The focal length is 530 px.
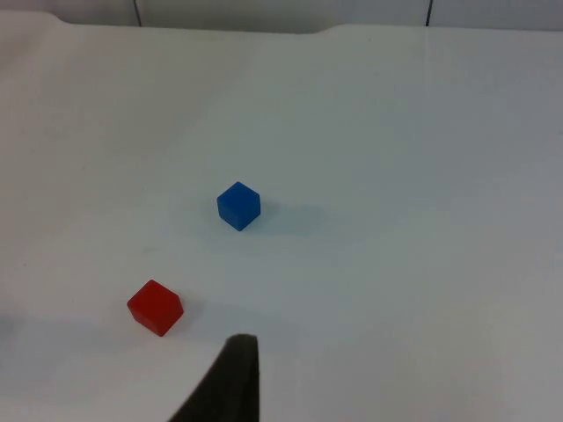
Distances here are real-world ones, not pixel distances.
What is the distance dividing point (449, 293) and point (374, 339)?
0.265 ft

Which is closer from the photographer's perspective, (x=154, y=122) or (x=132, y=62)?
(x=154, y=122)

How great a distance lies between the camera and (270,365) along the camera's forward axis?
0.42 meters

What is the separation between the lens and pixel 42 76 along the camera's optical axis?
2.230 ft

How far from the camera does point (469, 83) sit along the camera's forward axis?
25.39 inches

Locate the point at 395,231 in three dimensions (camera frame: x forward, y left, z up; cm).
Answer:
(50.2, -10.7, -0.5)

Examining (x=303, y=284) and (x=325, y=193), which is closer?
(x=303, y=284)

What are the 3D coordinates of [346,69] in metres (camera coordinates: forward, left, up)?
(0.674, -0.082, 0.197)

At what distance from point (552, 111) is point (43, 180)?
55.7 centimetres

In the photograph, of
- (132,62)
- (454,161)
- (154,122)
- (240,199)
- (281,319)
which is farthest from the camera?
(132,62)

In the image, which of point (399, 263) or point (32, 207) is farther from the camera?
point (32, 207)

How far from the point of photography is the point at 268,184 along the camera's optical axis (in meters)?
0.55

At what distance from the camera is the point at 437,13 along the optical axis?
2.362ft

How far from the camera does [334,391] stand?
404mm

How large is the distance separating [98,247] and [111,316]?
79mm

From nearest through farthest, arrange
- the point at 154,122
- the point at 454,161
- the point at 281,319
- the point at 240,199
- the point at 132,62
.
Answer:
the point at 281,319
the point at 240,199
the point at 454,161
the point at 154,122
the point at 132,62

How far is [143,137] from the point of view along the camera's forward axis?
0.60m

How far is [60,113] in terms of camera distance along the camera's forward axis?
629 millimetres

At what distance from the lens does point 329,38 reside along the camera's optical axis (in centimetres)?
72.0

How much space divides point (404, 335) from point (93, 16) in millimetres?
639

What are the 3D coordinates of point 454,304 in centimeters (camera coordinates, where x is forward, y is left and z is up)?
(44.9, -14.5, -6.5)

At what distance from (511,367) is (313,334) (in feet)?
0.50

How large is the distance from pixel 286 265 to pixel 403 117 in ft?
0.81
